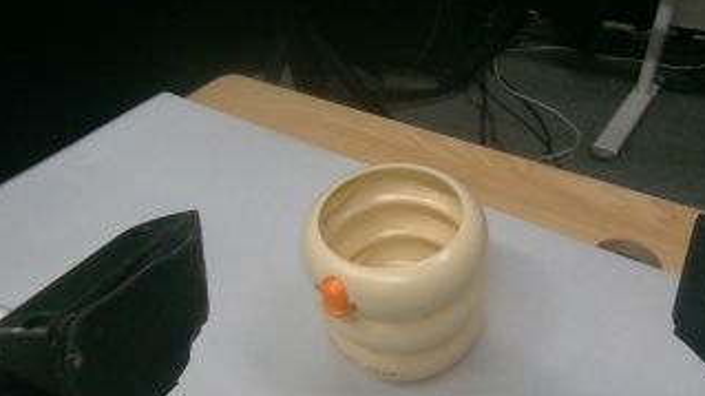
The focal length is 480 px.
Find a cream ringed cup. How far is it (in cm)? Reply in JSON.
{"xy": [396, 271], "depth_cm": 23.0}
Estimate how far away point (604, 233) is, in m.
0.385
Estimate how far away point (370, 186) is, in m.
0.290
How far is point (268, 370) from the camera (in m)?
0.305
